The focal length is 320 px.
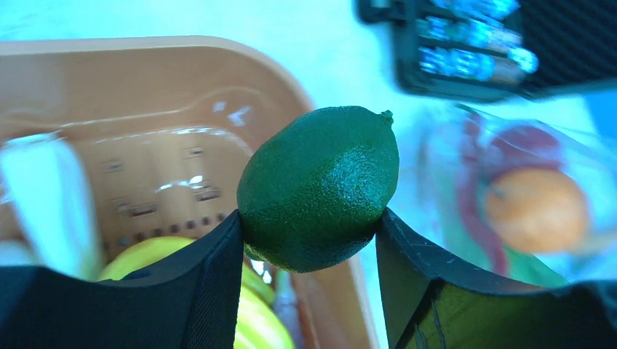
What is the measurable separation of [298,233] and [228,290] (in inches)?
1.27

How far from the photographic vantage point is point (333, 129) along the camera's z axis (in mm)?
124

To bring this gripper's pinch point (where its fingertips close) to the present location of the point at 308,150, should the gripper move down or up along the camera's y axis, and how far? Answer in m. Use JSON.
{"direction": "up", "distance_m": 0.029}

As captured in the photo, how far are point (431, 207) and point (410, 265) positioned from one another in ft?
1.322

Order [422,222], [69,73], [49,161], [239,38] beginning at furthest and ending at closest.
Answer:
[422,222], [239,38], [49,161], [69,73]

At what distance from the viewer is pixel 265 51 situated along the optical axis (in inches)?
16.00

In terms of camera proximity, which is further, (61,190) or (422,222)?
(422,222)

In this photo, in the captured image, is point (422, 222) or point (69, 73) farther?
point (422, 222)

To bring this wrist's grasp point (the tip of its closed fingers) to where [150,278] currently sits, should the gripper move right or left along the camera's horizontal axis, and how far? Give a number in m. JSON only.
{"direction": "left", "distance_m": 0.036}

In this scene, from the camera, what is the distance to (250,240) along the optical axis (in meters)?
0.129

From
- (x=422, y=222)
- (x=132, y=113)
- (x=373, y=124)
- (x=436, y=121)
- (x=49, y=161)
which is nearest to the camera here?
(x=373, y=124)

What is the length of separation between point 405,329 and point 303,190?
55 mm

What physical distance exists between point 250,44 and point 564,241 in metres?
0.385

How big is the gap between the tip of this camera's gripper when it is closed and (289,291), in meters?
0.207

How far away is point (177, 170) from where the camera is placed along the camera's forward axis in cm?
32.5

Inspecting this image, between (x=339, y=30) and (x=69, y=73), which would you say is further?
(x=339, y=30)

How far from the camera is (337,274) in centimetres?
25.1

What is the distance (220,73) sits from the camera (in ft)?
0.785

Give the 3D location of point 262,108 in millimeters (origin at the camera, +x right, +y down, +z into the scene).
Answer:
(-45, -57, 273)

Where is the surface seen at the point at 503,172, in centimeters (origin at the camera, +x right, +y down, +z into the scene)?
(17.1, -0.2, 28.1)

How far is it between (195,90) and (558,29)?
58.0 cm

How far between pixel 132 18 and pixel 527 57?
1.853 feet

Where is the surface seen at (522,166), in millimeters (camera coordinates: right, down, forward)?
(183, -7, 274)

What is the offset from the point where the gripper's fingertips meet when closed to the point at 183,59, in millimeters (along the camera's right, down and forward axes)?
(-90, -99, 67)

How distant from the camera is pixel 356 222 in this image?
0.395 ft

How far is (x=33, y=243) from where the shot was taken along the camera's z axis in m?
0.234

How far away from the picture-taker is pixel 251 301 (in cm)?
25.0
